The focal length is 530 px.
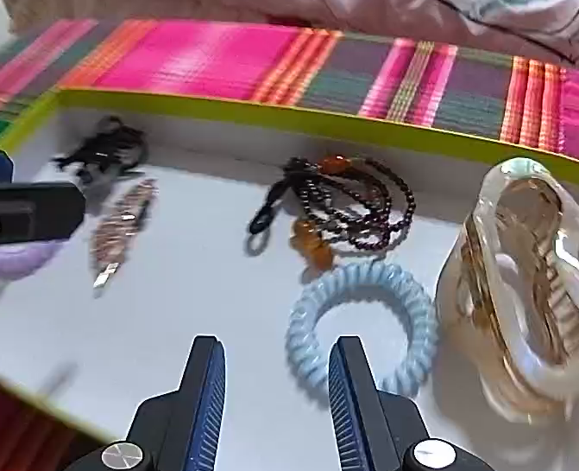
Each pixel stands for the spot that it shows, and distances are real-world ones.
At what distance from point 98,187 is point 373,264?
0.143m

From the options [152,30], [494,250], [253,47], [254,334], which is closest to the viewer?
[494,250]

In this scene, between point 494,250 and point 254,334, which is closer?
point 494,250

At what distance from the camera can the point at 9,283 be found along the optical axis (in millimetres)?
220

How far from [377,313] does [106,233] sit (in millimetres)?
125

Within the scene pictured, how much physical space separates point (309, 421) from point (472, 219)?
0.087 metres

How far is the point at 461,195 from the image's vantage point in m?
0.217

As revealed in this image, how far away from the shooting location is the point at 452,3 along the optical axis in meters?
0.507

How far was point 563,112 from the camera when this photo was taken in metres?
0.263

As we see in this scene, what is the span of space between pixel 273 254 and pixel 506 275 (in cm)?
9.5

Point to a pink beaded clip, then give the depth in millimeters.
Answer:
(126, 225), 234 millimeters

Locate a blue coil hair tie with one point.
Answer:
[363,324]

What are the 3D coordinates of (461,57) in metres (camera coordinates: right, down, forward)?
(0.106, -0.108, 0.302)

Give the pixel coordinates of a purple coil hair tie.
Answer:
(18, 259)

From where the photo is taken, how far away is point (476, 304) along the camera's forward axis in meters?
0.165

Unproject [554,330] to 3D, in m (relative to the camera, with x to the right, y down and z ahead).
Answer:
(0.082, 0.030, 0.148)

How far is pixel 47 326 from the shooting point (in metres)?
0.203

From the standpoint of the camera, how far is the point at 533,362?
14.0 cm

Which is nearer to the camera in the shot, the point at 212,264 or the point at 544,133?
the point at 212,264

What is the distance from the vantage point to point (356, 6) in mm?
548

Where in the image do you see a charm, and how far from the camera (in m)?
(104, 151), 0.248 m
